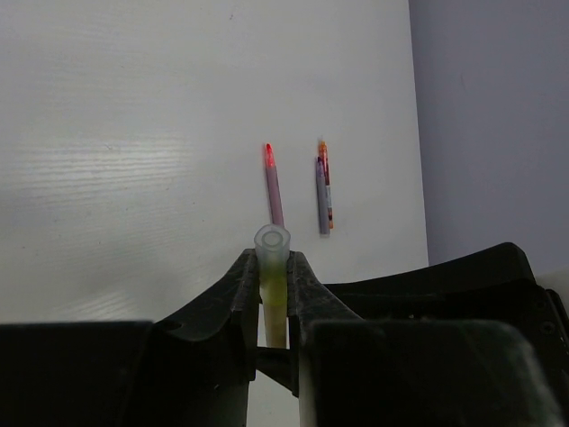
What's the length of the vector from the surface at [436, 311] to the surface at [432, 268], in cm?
2.0 cm

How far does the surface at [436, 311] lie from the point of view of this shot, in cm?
16.3 cm

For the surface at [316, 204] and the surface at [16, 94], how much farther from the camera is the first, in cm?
22.7 cm

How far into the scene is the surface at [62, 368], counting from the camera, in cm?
3.1 cm

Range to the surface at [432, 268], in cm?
16.8 cm

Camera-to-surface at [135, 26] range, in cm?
28.6 cm

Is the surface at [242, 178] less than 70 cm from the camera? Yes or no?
yes

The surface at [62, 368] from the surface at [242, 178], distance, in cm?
34.1 cm

